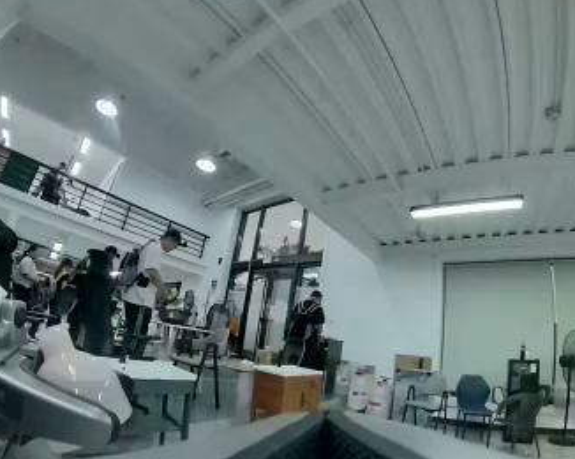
**Question:** How far from the point at (440, 226) is the point at (560, 135)? Give it in m. Round it. Use a full sentence.
**Answer:** The 3D distance between the point at (560, 135) and the point at (440, 226) comes to 2.2 m.

**Question:** What's farther from the viewpoint: the point at (163, 66) or the point at (440, 226)? Use a full sentence.
**Answer:** Given the point at (163, 66) and the point at (440, 226), the farther one from the lens is the point at (440, 226).

**Question:** Taking depth into account, what's the distance between the point at (295, 325) and the point at (291, 251)? Give it in m. Round it. Use a full sentence.
**Answer:** As the crow flies, the point at (295, 325) to the point at (291, 251) is 2.8 m.

**Question:** From this vantage point, how far off is the point at (291, 251)? Give it in m. Round it. Use a full sentence.
**Answer:** The distance between the lens and the point at (291, 251) is 6.3 m.

**Question:** Measure how much further back the point at (574, 232) is relative to the point at (560, 135). Give it in m. Round it. Use a full sentence.
**Answer:** The camera's distance to the point at (574, 232) is greater than its distance to the point at (560, 135) by 1.0 m.

**Question:** Judging by depth only, is the point at (284, 203) nearer to the viewer than the point at (295, 325)? Return a boolean.
**Answer:** False

**Question:** For the log: distance between the point at (284, 203) and the point at (574, 232)? Give it in m. Round it. Use a full sentence.
**Answer:** The direct distance between the point at (284, 203) and the point at (574, 232) works out to 6.2 m.

